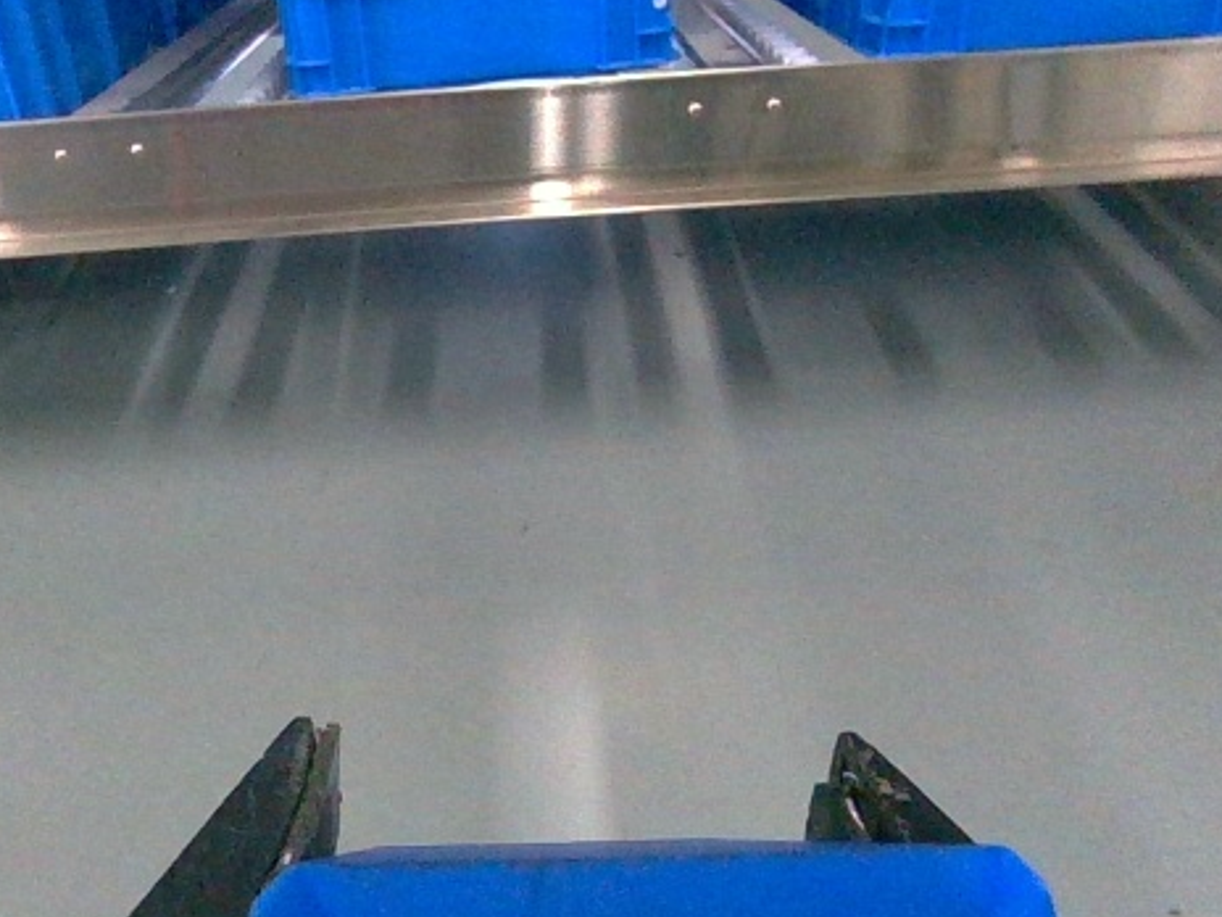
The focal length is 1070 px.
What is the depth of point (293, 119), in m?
0.784
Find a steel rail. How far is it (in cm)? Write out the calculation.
Position in the image: (427, 138)
Endpoints: (471, 87), (481, 222)
Span in pixels = √((481 - 471)² + (222 - 87)²) = 135 px
Actual span ≈ 9.7 cm
Depth = focal length × actual span / span in pixels = 1070 × 9.7 / 135 = 76.9 cm
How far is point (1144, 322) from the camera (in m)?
1.151
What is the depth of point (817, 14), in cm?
96.6
